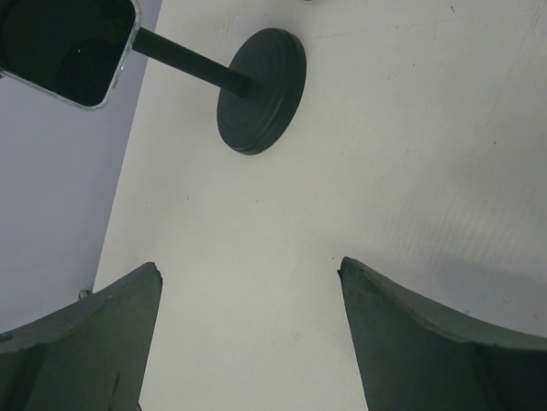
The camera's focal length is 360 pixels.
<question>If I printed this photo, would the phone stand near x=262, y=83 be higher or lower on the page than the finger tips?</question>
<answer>Higher.</answer>
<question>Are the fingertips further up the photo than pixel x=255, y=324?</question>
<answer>Yes.</answer>
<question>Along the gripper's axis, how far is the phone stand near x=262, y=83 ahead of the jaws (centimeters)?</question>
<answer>20.6 centimeters.</answer>
